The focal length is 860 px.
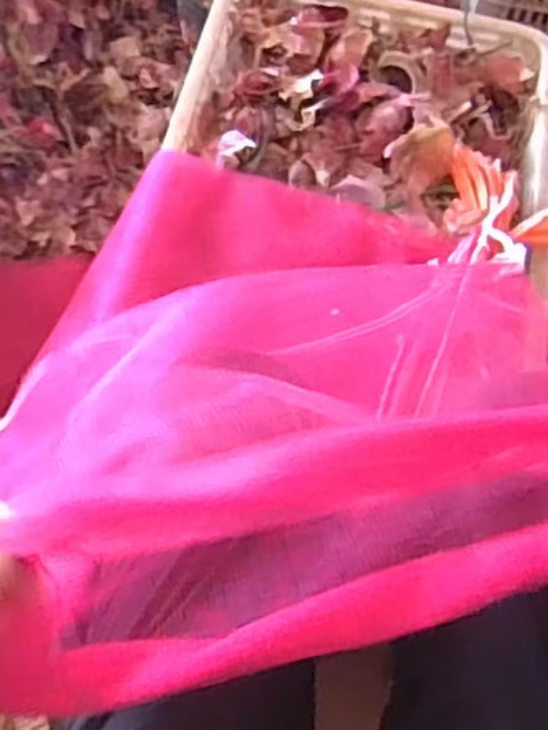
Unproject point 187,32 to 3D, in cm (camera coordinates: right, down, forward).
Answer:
(-9.8, -38.2, 96.4)

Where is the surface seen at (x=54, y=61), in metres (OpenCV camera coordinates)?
(-0.240, -0.334, 0.930)

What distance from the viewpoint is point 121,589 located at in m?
0.491

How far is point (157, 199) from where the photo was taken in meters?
0.745

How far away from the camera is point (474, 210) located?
737 millimetres

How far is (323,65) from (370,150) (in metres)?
0.109

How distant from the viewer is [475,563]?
1.427 feet

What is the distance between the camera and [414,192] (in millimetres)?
756

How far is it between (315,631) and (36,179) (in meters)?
0.643

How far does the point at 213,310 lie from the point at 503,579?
241 mm

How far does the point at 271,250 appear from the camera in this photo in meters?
0.711

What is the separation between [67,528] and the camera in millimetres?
385

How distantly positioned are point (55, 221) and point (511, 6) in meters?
0.714

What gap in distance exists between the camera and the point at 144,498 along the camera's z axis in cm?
39.5

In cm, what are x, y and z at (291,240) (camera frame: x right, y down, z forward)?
(1.5, -10.6, 71.6)

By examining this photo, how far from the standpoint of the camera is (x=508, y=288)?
2.250ft
